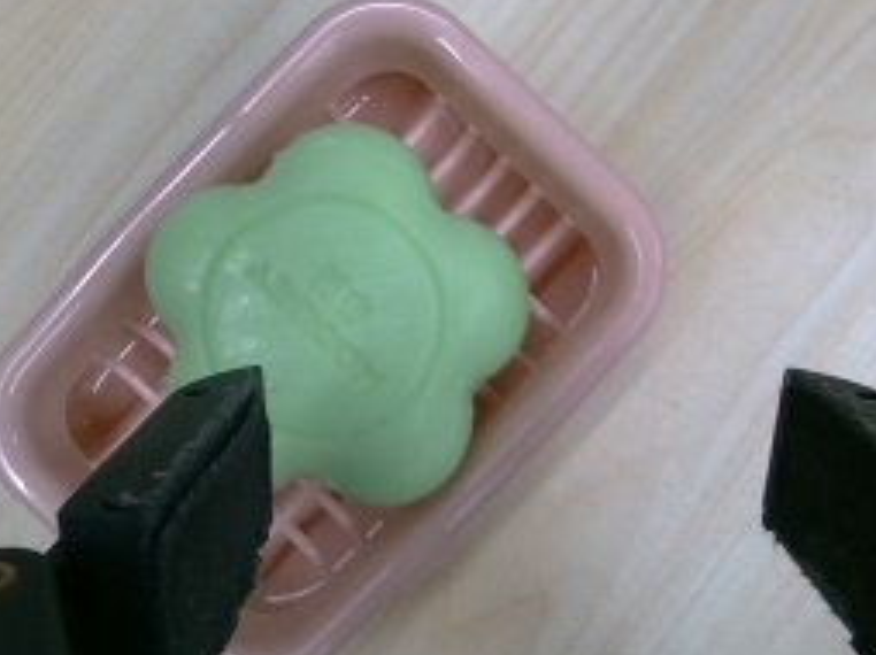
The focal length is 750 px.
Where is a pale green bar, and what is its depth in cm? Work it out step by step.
Location: (336, 308)
Opposite edges: (205, 190), (468, 444)
Size in the image = √((468 - 205)² + (444 - 190)²) = 366 px
Real size ≈ 6.1 cm
Distance from the camera = focal length × real size / size in the image = 750 × 6.1 / 366 = 12.5 cm
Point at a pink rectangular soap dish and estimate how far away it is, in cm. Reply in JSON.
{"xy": [594, 198], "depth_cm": 13.9}
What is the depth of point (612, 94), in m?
0.169
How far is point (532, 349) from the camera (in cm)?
15.3
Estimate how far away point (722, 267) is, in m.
0.169
